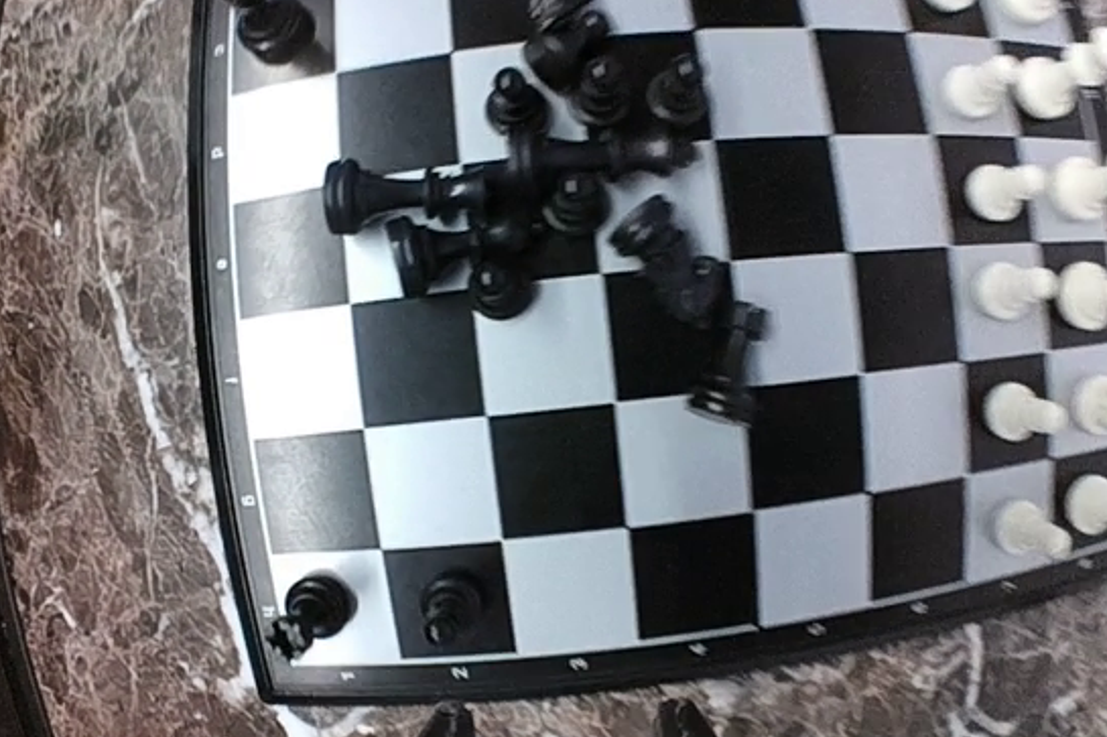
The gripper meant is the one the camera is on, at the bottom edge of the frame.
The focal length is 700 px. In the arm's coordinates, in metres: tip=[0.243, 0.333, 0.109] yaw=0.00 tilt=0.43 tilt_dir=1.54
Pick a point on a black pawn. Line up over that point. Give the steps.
Black pawn: at (277, 27)
Going straight down, the gripper lands at: (561, 580)
Offset right in the picture ≈ -0.074 m
Offset up in the picture ≈ 0.144 m
Picture right, in the arm's axes = (cos(yaw), sin(yaw)) = (cos(0.00), sin(0.00)) = (1.000, 0.000)
Picture up, in the arm's axes = (-sin(yaw), cos(yaw)) = (0.000, 1.000)
Move = offset right * picture right + offset up * picture up = -0.074 * (1.000, 0.000) + 0.144 * (0.000, 1.000) = (-0.074, 0.144) m
New position = tip + move = (0.243, 0.333) + (-0.074, 0.144) = (0.169, 0.477) m
Length of the move = sqrt((-0.074)^2 + 0.144^2) = 0.162 m
Lined up before moving (within 0.02 m)? 0.162 >= 0.02, so no
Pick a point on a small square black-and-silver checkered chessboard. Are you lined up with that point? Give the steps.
Small square black-and-silver checkered chessboard: at (403, 439)
Going straight down, the gripper lands at: (561, 580)
Offset right in the picture ≈ -0.039 m
Offset up in the picture ≈ 0.036 m
Picture right, in the arm's axes = (cos(yaw), sin(yaw)) = (cos(0.00), sin(0.00)) = (1.000, 0.000)
Picture up, in the arm's axes = (-sin(yaw), cos(yaw)) = (0.000, 1.000)
Move = offset right * picture right + offset up * picture up = -0.039 * (1.000, 0.000) + 0.036 * (0.000, 1.000) = (-0.039, 0.036) m
New position = tip + move = (0.243, 0.333) + (-0.039, 0.036) = (0.204, 0.369) m
Length of the move = sqrt((-0.039)^2 + 0.036^2) = 0.053 m
Lined up (within 0.02 m)? 0.053 >= 0.02, so no
